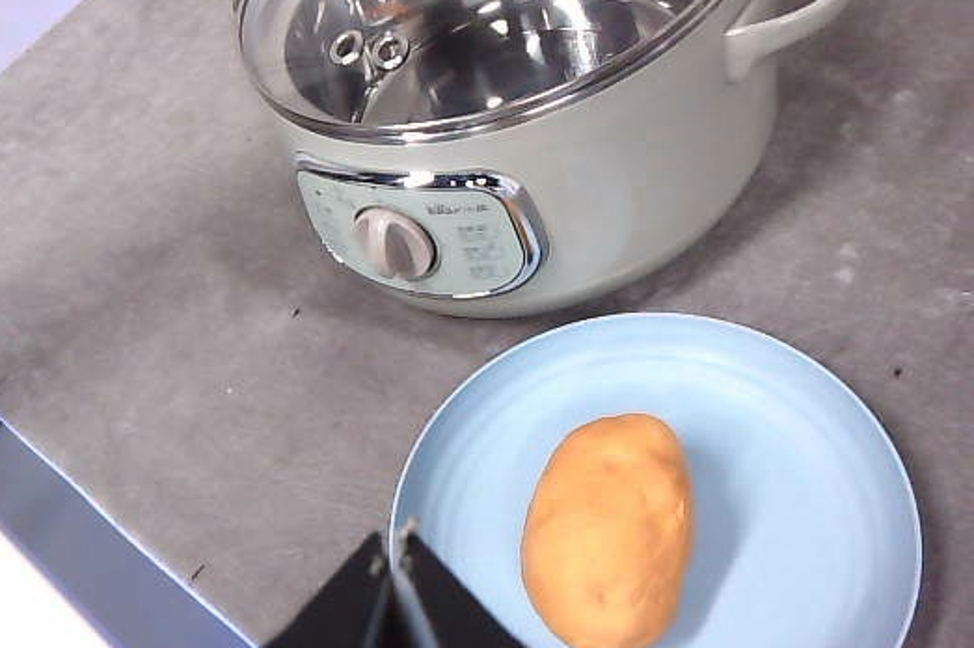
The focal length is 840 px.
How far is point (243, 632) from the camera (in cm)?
39.1
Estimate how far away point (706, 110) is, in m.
0.34
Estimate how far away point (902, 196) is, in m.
0.40
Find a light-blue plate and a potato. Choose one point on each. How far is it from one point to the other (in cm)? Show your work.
Light-blue plate: pixel (801, 581), depth ~ 32.1 cm
Potato: pixel (608, 533), depth ~ 29.7 cm
Offset in the image plane ~ 8.2 cm
Depth offset = 32.1 - 29.7 = 2.4 cm
Distance = sqrt(offset in the image plane**2 + depth offset**2) = sqrt(8.2**2 + 2.4**2) = 8.5 cm
